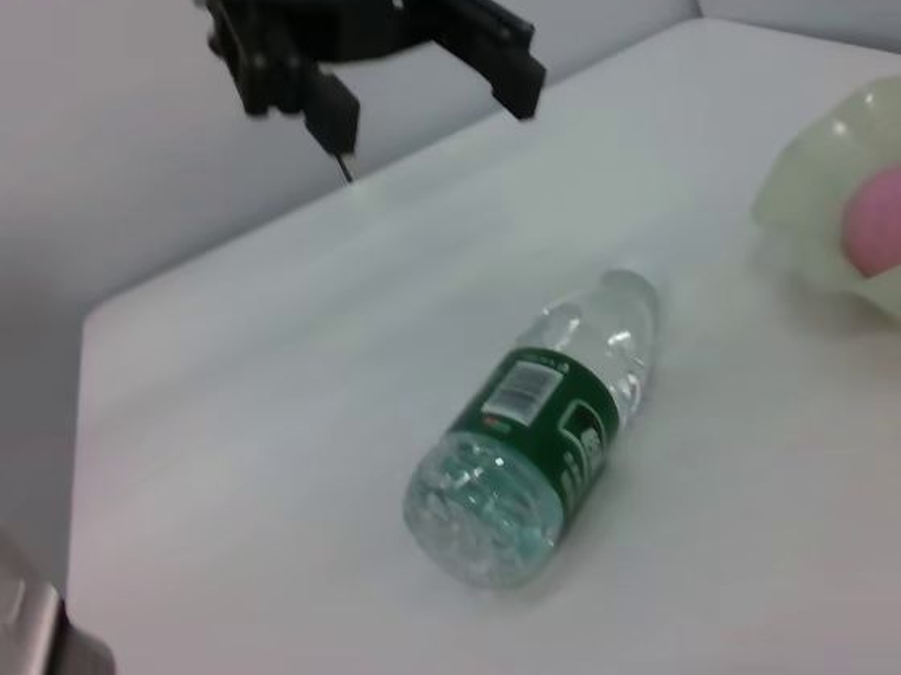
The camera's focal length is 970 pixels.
For the bottle, the width is 2 inches.
The z-distance from the camera to the bottle is 14 inches.
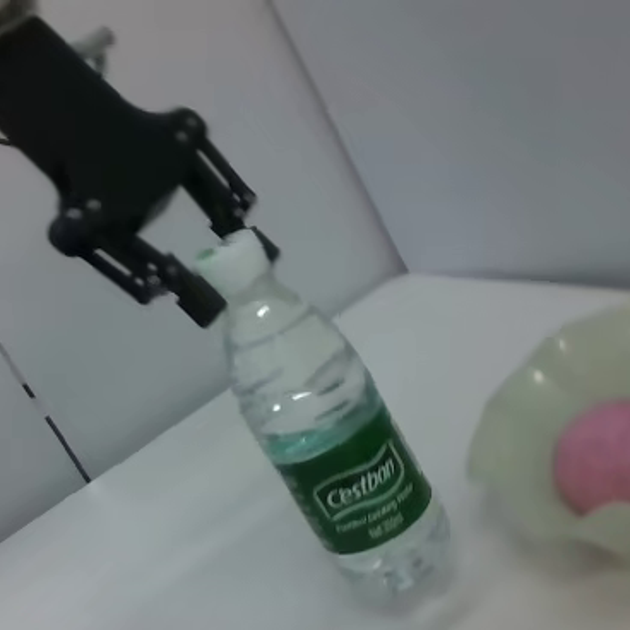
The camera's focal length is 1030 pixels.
The z-distance from the camera to the bottle is 18 inches.
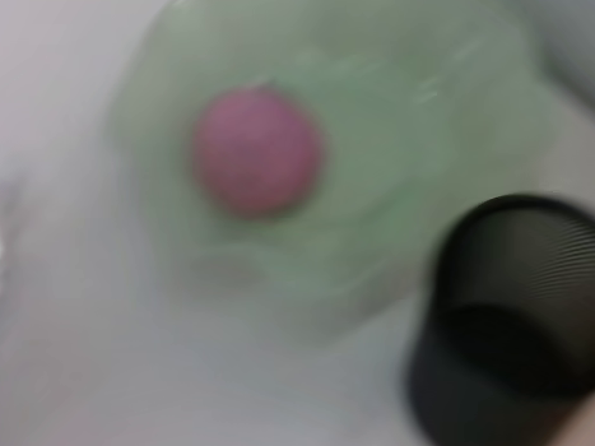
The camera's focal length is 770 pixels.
The z-distance from the camera to the pink fruit is 14 inches.
